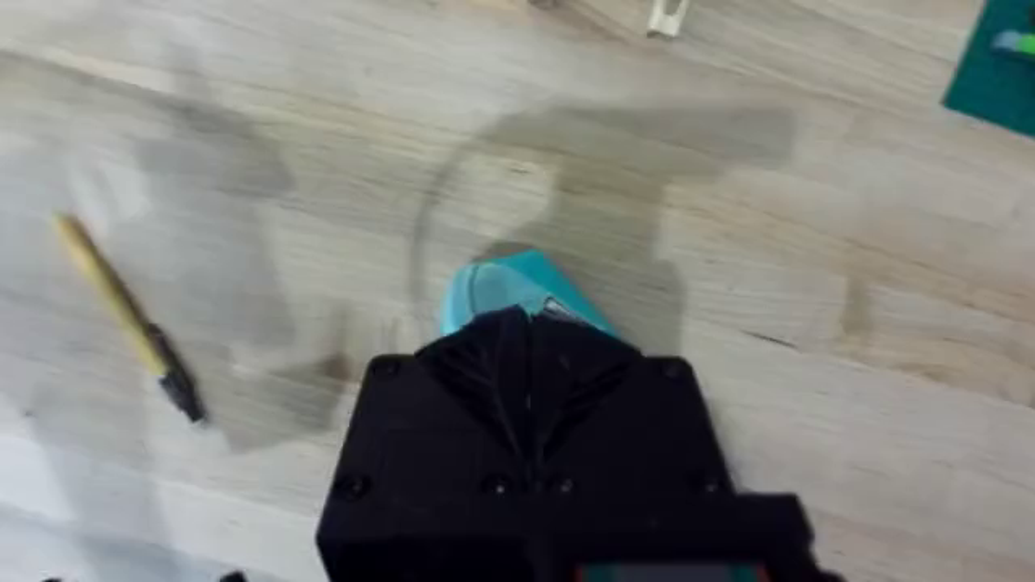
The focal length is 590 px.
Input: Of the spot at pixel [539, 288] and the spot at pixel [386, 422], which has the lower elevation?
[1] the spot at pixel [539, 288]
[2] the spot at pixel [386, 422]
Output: 1
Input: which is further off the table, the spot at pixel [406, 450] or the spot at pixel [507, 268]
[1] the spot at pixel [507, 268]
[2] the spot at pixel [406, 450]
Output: 2
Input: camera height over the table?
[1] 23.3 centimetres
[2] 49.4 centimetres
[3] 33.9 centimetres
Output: 3
